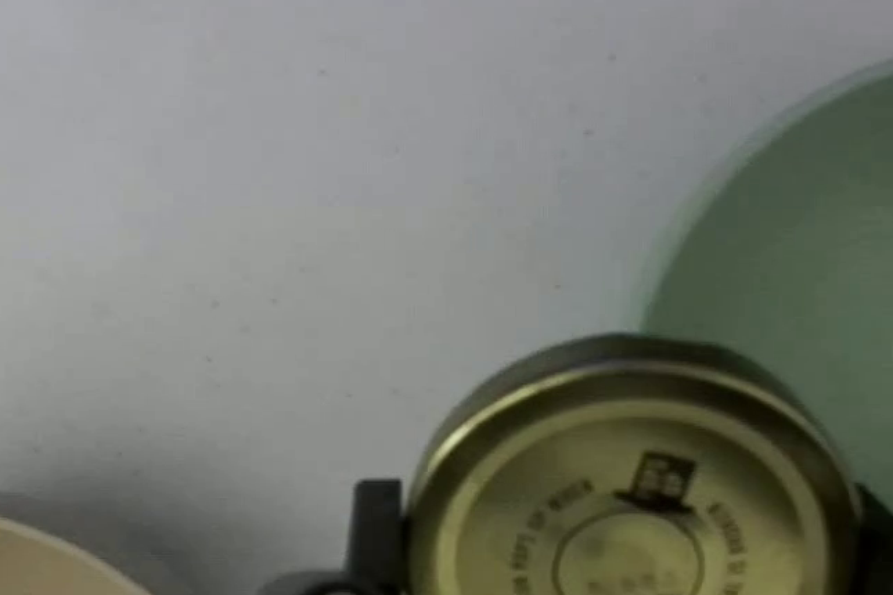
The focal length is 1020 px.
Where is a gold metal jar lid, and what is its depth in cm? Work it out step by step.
Position in the image: (633, 501)
Endpoints: (411, 508), (849, 569)
Size in the image = sqrt((849 - 411)^2 + (569 - 508)^2) = 442 px
Physical size: about 6.5 cm
Distance = focal length * physical size / size in the image = 1020 * 6.5 / 442 = 15.0 cm
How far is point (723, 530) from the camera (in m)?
0.148
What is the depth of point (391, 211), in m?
0.278
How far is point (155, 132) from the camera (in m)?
0.272
